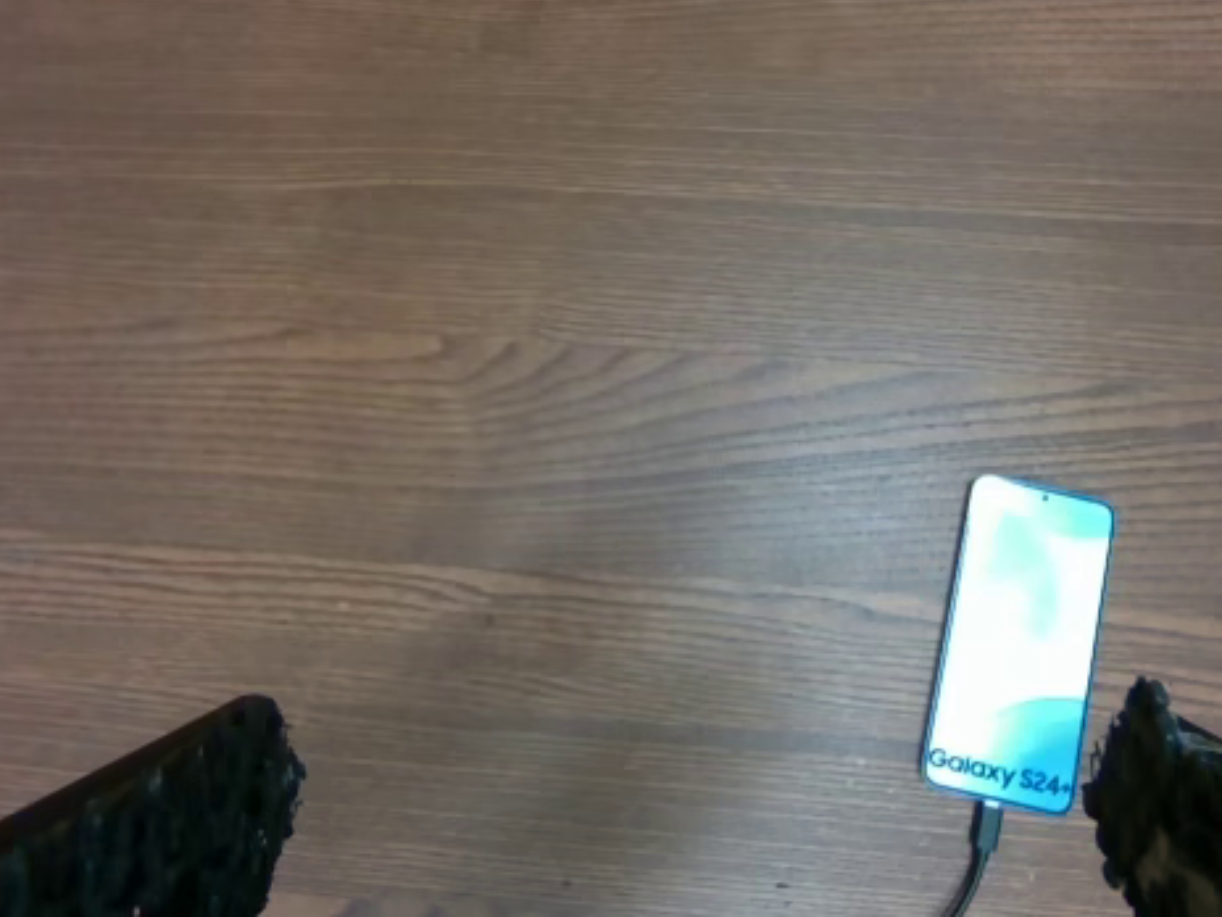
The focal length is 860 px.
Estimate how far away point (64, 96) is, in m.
0.489
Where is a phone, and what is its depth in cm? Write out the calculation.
Position in the image: (1015, 665)
Opposite edges: (994, 801), (1046, 489)
Apparent size = √((1046 - 994)² + (801 - 489)²) = 316 px
Real size ≈ 15.7 cm
Depth = focal length × real size / apparent size = 860 × 15.7 / 316 = 42.7 cm
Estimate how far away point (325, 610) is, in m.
0.437
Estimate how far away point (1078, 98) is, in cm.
49.6
